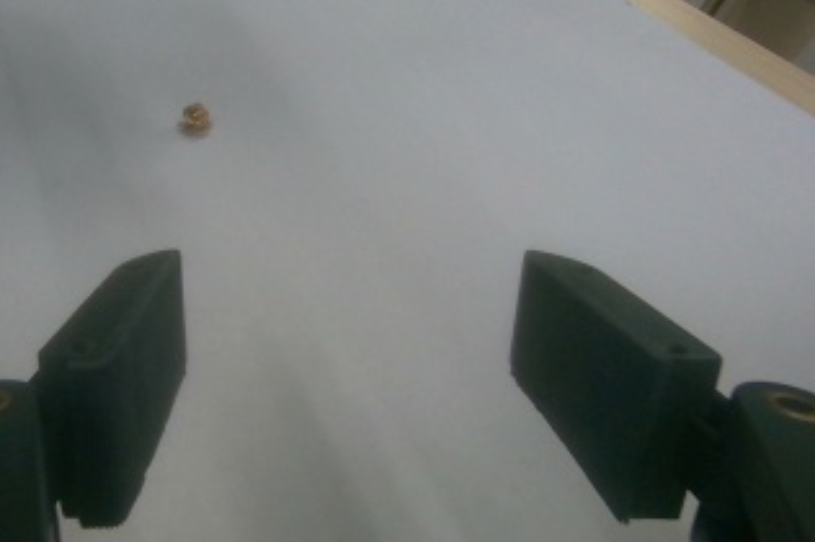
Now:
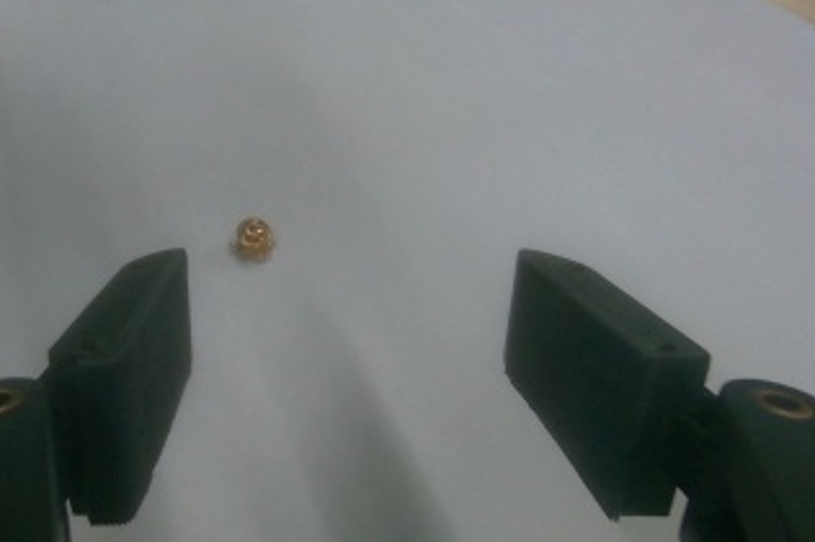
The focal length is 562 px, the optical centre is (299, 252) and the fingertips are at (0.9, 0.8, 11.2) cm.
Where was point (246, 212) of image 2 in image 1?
[191, 102]
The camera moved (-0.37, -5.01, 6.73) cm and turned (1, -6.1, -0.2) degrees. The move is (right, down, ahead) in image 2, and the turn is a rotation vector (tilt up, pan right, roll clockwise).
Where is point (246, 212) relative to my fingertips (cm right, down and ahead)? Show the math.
Match in image 1: (191, 102)
Lens distortion: small
Corrected for the turn = (191, 102) rotated by (-1, 6.1, 0.2) degrees = (253, 114)
Parallax in y = 114 - 212 = -98 px
Pixels from centre = 114 - 252 = -138 px
Depth = (focal length * move down - pixels from centre * move ahead) / parallax = (562 * (-5.01) - (-138) * 6.73) / (-98) = (-2815.62 - (-928.74)) / (-98) = -1886.88 / (-98) = 19.3 cm
Right of the camera = (x - centre x) * depth / focal length = (246 - 299) * 19.3 / 562 = -1.8 cm
Down from the camera = (y - centre y) * depth / focal length = (212 - 252) * 19.3 / 562 = -1.4 cm
Offset = (right, down, depth) - fingertips = (-1.8, -1.4, 19.3) - (0.9, 0.8, 11.2) = (-2.7, -2.2, 8.1) cm
Is that point where the fingertips would close? no
